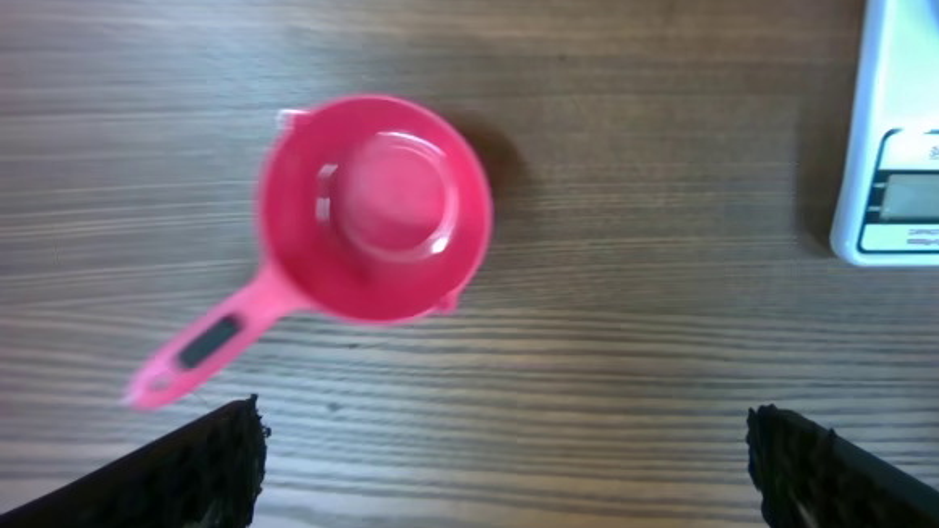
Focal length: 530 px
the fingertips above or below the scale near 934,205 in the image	below
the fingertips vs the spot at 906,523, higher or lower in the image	higher
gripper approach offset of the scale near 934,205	0.142 m
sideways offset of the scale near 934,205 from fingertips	right: 0.183 m
